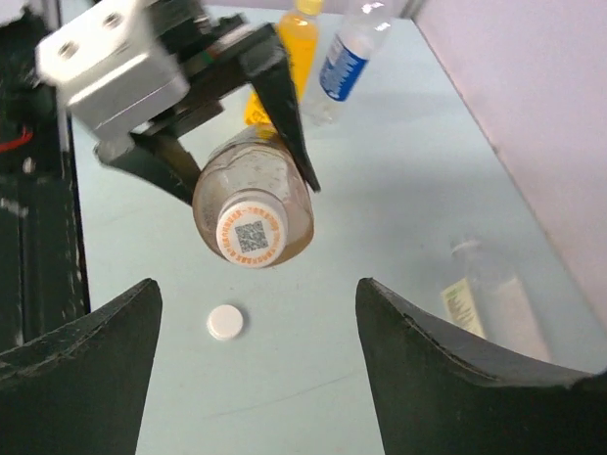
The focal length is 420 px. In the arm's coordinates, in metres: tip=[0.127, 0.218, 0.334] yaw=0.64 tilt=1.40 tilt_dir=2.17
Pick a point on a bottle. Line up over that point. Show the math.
Bottle: at (251, 201)
Where the gripper would land: (181, 406)
Gap right in the image: about -0.003 m
Gap up in the image: about 0.037 m
Image right, in the arm's axes = (cos(yaw), sin(yaw)) = (cos(0.64), sin(0.64)) = (0.802, 0.597)
Image up, in the arm's axes = (-sin(yaw), cos(yaw)) = (-0.597, 0.802)
Move = gap right * image right + gap up * image up = -0.003 * (0.802, 0.597) + 0.037 * (-0.597, 0.802) = (-0.024, 0.028) m
New position = tip + move = (0.127, 0.218) + (-0.024, 0.028) = (0.103, 0.246) m
Distance to move = sqrt((-0.024)^2 + 0.028^2) = 0.037 m
Already lined up (within 0.02 m)? 0.037 >= 0.02, so no
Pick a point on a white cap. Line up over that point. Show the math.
White cap: at (251, 230)
Where the gripper would land: (181, 406)
Gap right in the image: about 0.000 m
Gap up in the image: about 0.028 m
Image right, in the arm's axes = (cos(yaw), sin(yaw)) = (cos(0.64), sin(0.64)) = (0.802, 0.597)
Image up, in the arm's axes = (-sin(yaw), cos(yaw)) = (-0.597, 0.802)
Move = gap right * image right + gap up * image up = 0.000 * (0.802, 0.597) + 0.028 * (-0.597, 0.802) = (-0.017, 0.022) m
New position = tip + move = (0.127, 0.218) + (-0.017, 0.022) = (0.110, 0.240) m
Distance to move = sqrt((-0.017)^2 + 0.022^2) = 0.028 m
Already lined up (within 0.02 m)? 0.028 >= 0.02, so no
